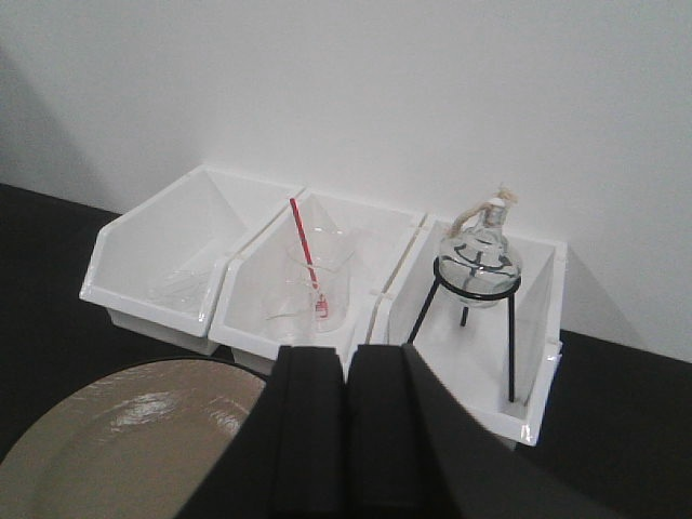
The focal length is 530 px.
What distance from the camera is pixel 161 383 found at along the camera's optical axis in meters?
0.463

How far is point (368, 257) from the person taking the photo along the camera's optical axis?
669mm

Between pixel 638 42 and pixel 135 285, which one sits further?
pixel 135 285

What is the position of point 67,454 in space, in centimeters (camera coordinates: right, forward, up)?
(-21.2, 41.1, -16.2)

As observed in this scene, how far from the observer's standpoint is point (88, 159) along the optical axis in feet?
2.640

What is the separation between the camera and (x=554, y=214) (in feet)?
1.911

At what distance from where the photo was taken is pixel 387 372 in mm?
105

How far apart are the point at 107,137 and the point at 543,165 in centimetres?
58.9

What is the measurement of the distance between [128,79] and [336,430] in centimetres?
72.1

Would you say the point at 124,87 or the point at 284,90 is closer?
the point at 284,90

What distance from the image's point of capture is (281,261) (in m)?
0.592

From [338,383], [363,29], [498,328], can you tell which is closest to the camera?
[338,383]

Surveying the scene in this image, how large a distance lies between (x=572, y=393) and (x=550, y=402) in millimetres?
30

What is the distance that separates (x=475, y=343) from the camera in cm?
60.7

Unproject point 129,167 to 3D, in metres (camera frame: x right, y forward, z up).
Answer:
(-0.315, 0.782, 0.109)

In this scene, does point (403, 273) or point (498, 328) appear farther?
point (498, 328)

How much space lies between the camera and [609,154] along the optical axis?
531mm

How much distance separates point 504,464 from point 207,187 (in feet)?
2.240

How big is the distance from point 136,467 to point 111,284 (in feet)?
0.793

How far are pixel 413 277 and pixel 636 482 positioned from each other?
26.6 cm

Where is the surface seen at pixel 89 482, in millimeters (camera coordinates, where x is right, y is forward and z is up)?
(-190, 400, -179)

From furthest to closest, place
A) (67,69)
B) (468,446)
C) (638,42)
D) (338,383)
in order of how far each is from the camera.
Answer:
(67,69)
(638,42)
(338,383)
(468,446)

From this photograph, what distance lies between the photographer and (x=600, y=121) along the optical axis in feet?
1.705
